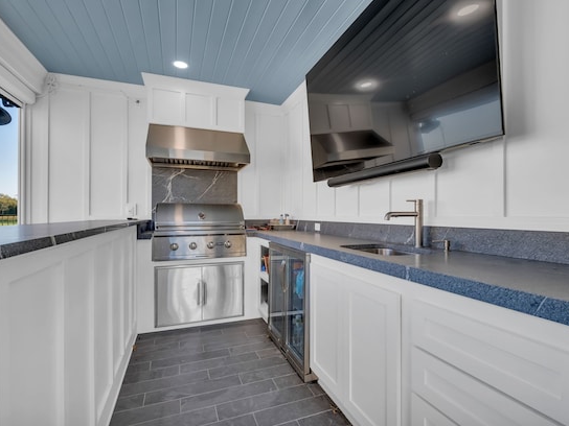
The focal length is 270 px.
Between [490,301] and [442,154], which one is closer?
[490,301]

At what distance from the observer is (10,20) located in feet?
7.41

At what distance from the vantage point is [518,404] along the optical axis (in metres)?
0.67

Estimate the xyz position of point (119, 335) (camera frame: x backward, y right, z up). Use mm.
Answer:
(-1934, -1133, -853)

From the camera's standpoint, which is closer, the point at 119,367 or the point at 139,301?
the point at 119,367

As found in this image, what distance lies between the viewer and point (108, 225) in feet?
4.91

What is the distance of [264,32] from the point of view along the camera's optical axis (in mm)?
2281

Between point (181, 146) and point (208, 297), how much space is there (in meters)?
1.65

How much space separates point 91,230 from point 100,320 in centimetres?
62

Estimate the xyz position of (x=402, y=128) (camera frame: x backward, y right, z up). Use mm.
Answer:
(-1578, 700, 496)

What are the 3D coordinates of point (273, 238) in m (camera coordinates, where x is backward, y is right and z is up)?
(-2.46, -0.09, -0.23)

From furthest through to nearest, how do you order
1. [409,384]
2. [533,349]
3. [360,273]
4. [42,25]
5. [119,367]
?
1. [42,25]
2. [119,367]
3. [360,273]
4. [409,384]
5. [533,349]

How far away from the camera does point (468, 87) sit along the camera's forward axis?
121cm

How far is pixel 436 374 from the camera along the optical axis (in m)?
0.90

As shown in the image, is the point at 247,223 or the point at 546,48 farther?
the point at 247,223

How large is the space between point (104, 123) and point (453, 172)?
12.1 ft

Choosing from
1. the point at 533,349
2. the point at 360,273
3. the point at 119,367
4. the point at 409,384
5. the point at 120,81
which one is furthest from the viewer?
the point at 120,81

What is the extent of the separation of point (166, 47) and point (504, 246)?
2.97 meters

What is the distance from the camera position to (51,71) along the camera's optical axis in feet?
10.1

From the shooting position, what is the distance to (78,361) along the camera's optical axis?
112cm

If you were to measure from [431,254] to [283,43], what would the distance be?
7.04 feet

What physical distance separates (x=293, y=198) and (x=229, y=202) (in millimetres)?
856

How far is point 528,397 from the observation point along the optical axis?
0.65 meters
